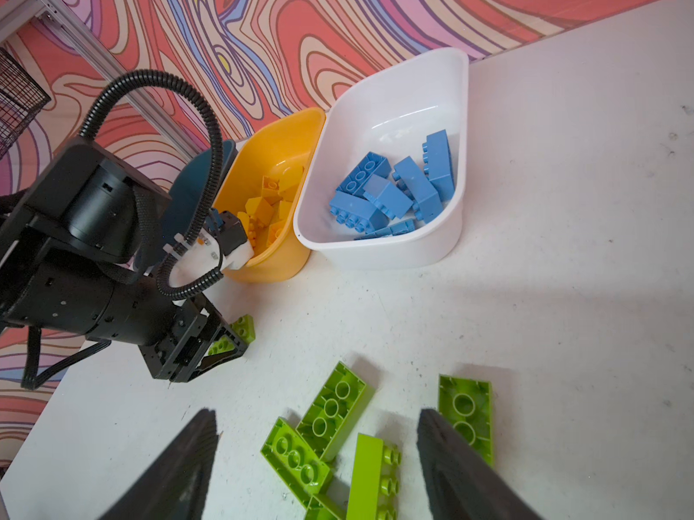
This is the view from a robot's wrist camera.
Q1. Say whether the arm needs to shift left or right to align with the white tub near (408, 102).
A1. right

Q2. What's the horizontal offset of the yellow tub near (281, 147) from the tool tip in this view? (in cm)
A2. 4.5 left

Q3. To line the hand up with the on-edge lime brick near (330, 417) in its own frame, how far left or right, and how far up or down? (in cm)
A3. 1.7 right; 12.8 down

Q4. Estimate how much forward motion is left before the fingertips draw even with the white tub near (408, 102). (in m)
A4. 0.358

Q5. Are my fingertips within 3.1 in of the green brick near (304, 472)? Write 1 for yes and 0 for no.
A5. 0

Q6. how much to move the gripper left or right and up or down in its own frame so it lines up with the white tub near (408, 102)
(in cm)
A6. 12.9 right; 8.8 up

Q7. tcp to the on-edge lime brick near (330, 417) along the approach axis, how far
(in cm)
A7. 9.6

